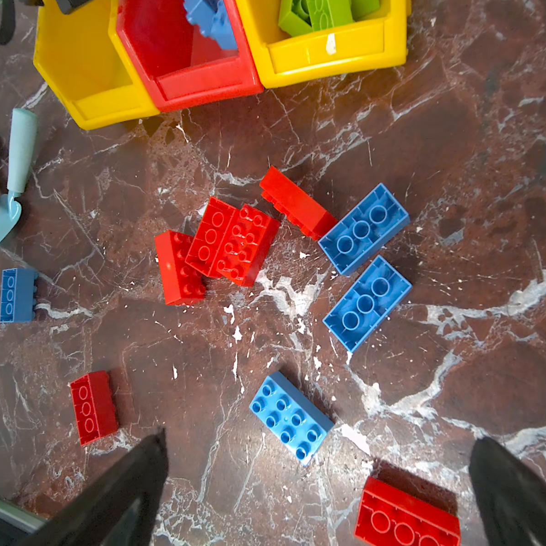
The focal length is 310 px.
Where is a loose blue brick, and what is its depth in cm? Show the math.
Location: (289, 414)
Edge pixels: (259, 388), (320, 445)
Size in the image = √((320 − 259)² + (445 − 388)²) = 83 px
True size ≈ 6.3 cm
Depth = focal length × true size / size in the image = 310 × 6.3 / 83 = 23.5 cm
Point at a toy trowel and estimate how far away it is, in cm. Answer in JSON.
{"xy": [14, 186], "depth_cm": 42.5}
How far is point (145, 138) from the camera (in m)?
0.359
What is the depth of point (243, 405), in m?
0.283
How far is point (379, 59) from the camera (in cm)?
23.1
